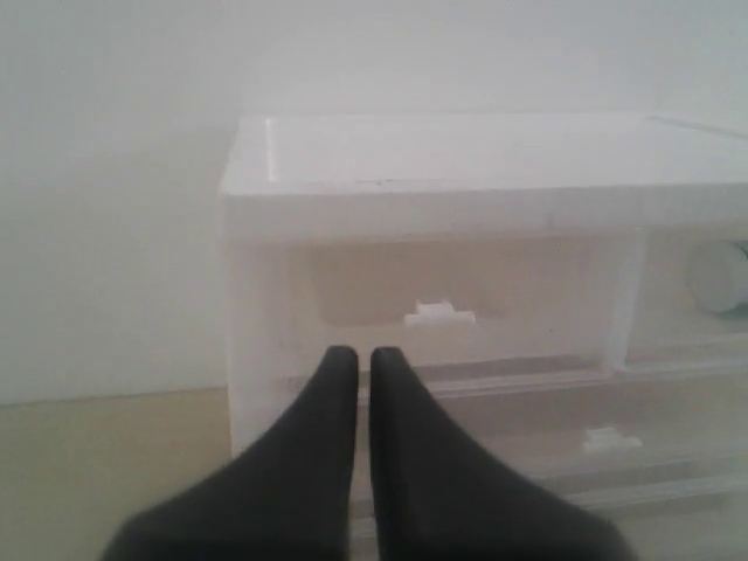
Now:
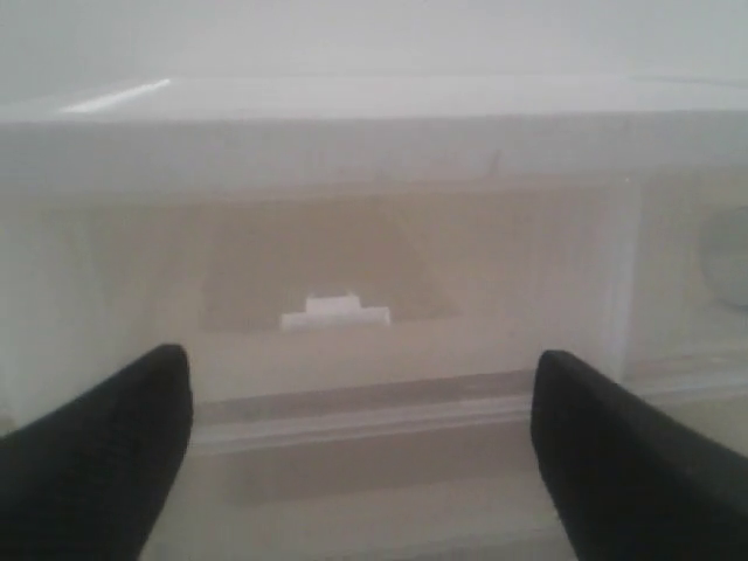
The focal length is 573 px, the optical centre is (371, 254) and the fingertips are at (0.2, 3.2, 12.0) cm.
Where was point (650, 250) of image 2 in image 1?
[648, 274]
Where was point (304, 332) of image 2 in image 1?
[419, 327]
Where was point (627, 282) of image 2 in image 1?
[630, 297]
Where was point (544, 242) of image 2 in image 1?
[573, 268]
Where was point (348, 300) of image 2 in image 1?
[445, 306]
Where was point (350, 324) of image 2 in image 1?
[449, 322]
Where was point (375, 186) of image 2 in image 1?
[473, 233]
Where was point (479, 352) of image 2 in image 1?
[528, 342]
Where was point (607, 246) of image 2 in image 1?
[616, 271]
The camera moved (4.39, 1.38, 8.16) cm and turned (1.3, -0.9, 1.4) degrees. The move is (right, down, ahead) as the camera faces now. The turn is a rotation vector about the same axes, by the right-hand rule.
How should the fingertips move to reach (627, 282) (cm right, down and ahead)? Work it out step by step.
In image 1: (630, 297)
Lens distortion: small
With the camera's turn undone = (630, 297) rotated by (-1.3, 0.9, -1.4) degrees = (643, 304)
Parallax in y = 304 − 282 = 22 px
Pixels from centre = 304 − 254 = 50 px
Depth = (focal length × move down − pixels from centre × move ahead) / parallax = (573 × 1.38 − 50 × 8.16) / 22 = (790.74 − 408) / 22 = 382.74 / 22 = 17.4 cm
Right of the camera = (x − centre x) × depth / focal length = (627 − 371) × 17.4 / 573 = 7.8 cm
Down from the camera = (y − centre y) × depth / focal length = (282 − 254) × 17.4 / 573 = 0.9 cm
From the fingertips = (right, down, depth) − fingertips = (7.8, 0.9, 17.4) − (0.2, 3.2, 12.0) = (7.6, -2.3, 5.4) cm
If I closed now, would that point be between the fingertips? no
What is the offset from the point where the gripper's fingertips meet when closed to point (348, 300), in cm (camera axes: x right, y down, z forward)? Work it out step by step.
In image 1: (445, 306)
Lens distortion: small
With the camera's turn undone = (445, 306) rotated by (-1.3, 0.9, -1.4) degrees = (456, 317)
Parallax in x = 456 − 348 = 108 px
Pixels from centre = 456 − 371 = 85 px
Depth = (focal length × move right − pixels from centre × move ahead) / parallax = (573 × 4.39 − 85 × 8.16) / 108 = (2515.47 − 693.6) / 108 = 1821.87 / 108 = 16.9 cm
Right of the camera = (x − centre x) × depth / focal length = (348 − 371) × 16.9 / 573 = -0.7 cm
Down from the camera = (y − centre y) × depth / focal length = (300 − 254) × 16.9 / 573 = 1.4 cm
From the fingertips = (right, down, depth) − fingertips = (-0.7, 1.4, 16.9) − (0.2, 3.2, 12.0) = (-0.9, -1.8, 4.9) cm
If I closed now, would that point be between the fingertips? no
